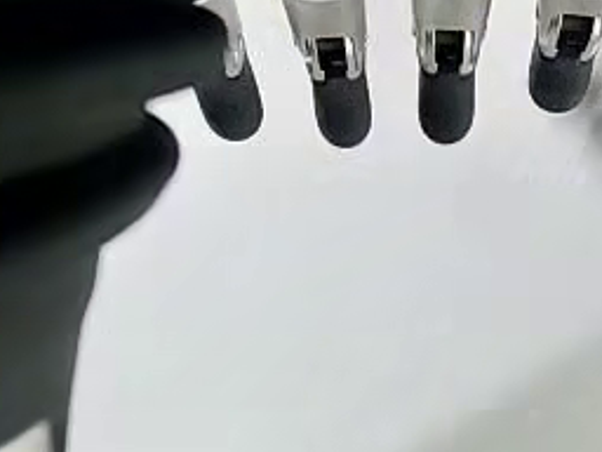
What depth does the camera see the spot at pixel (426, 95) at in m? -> Roughly 0.166 m.
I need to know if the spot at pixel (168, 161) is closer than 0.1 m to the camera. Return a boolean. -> True
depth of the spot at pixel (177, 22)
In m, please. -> Roughly 0.062 m.
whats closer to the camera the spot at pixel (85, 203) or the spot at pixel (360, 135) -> The spot at pixel (85, 203).
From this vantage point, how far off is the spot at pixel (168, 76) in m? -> Roughly 0.063 m.
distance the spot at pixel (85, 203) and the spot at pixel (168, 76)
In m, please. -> Roughly 0.012 m.
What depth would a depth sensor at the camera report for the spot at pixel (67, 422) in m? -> Roughly 0.082 m.
